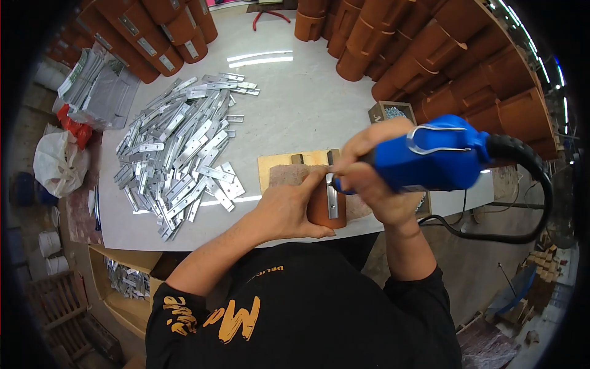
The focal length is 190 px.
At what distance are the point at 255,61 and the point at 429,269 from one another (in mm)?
613

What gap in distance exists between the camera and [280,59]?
414mm

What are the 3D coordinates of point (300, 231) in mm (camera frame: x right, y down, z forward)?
(6, 52, 292)

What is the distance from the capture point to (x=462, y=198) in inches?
18.22

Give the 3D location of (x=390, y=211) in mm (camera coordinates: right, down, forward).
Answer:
(69, 10, 129)

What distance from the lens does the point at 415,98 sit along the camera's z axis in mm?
368

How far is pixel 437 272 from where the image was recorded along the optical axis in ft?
0.817

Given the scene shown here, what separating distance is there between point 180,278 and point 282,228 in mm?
194

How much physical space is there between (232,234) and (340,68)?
0.469 meters

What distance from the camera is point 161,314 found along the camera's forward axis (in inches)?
7.56

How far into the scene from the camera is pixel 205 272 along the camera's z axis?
0.262 meters

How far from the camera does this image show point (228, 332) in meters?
0.158

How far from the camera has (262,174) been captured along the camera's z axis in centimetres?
39.6

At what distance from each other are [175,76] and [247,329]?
60.9 cm

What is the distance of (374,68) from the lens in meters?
0.396

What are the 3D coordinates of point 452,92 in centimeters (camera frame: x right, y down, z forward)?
(31.0, -20.9, 23.5)
